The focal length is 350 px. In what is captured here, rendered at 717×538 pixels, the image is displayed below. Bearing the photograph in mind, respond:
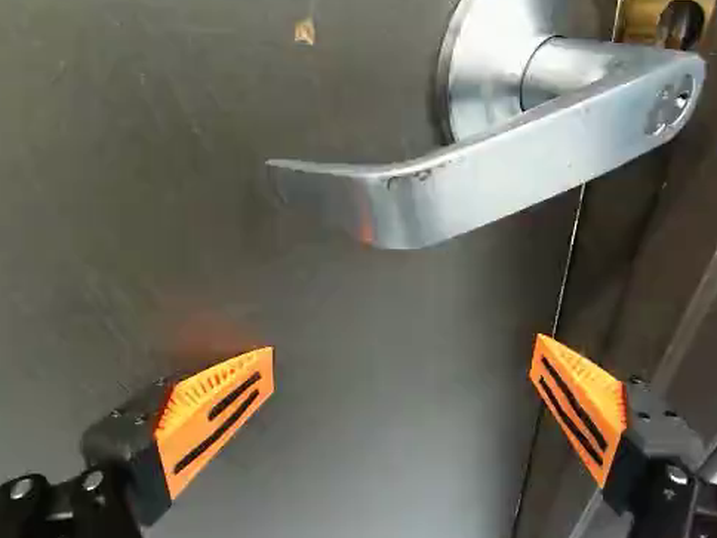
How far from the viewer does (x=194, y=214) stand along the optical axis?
0.496 ft

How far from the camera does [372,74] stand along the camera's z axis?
5.81 inches

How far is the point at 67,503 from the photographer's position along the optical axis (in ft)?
0.341

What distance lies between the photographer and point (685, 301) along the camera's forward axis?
17.5 centimetres

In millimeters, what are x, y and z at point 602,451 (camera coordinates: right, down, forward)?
(86, 64, 117)

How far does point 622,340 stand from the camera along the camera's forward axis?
0.217 meters

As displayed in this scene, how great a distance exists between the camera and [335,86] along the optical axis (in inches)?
5.65

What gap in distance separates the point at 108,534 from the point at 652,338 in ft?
0.866

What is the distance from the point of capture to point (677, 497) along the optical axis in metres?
0.089

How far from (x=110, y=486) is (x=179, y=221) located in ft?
0.304

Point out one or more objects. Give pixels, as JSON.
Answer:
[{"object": "door handle", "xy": [510, 171]}]

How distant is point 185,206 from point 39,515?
0.104m

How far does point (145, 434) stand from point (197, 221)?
0.080 m

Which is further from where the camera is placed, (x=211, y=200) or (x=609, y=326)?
(x=609, y=326)

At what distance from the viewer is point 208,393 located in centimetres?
13.8

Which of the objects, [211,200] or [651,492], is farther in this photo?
[211,200]

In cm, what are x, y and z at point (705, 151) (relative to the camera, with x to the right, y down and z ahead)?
(15.3, -5.2, 14.1)

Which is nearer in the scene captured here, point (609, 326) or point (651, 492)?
point (651, 492)
